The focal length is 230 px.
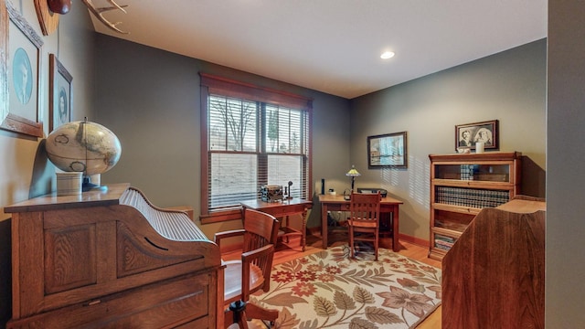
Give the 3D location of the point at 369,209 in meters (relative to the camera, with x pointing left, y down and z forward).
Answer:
(-1.07, 0.63, 3.13)

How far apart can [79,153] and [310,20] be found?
83.0 inches

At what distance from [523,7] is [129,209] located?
10.5 feet

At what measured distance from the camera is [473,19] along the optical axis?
6.97 feet

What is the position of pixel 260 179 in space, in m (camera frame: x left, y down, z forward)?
(0.50, 0.24, 3.61)

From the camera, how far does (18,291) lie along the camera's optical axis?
0.67m

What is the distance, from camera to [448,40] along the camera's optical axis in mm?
2504

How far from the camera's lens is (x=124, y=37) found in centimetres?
249

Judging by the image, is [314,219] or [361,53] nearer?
[361,53]

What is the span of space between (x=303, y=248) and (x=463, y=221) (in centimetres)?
222

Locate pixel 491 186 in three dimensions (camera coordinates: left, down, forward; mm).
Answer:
(-2330, 263, 2641)

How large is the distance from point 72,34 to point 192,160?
5.45ft

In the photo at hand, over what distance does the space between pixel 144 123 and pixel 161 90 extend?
455 mm

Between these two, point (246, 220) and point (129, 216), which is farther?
point (246, 220)

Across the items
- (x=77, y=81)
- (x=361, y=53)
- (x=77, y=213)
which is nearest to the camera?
(x=77, y=213)

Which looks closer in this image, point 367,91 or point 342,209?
point 342,209

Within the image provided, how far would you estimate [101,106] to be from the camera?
2438 millimetres

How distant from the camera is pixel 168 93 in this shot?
9.23 ft

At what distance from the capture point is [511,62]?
2.69m

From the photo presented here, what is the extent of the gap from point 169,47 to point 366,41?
231 cm

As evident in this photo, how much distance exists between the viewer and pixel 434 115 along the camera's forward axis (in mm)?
3379

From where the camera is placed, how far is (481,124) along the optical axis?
2934 mm

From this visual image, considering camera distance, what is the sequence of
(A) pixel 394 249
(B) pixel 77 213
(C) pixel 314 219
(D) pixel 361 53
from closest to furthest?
(B) pixel 77 213 → (D) pixel 361 53 → (A) pixel 394 249 → (C) pixel 314 219
